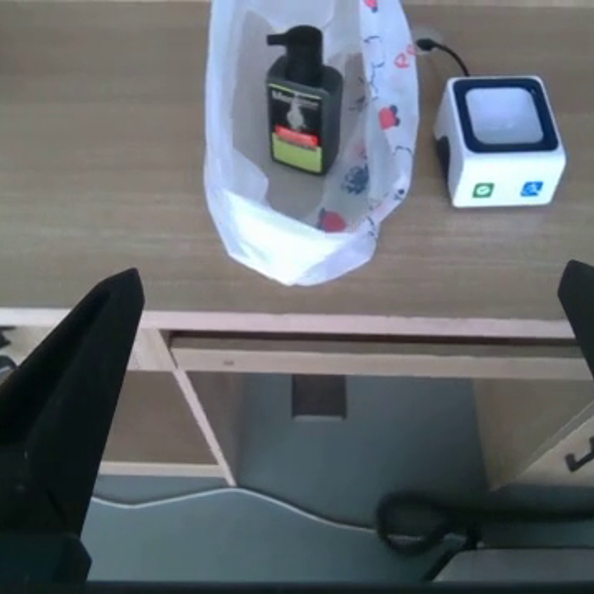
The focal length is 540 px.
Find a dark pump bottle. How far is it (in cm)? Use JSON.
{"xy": [304, 83], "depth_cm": 44.9}
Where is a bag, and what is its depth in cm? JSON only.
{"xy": [274, 213], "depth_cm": 38.1}
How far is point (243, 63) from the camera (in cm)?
52.1
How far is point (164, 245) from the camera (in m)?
0.484
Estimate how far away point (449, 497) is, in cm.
105.4
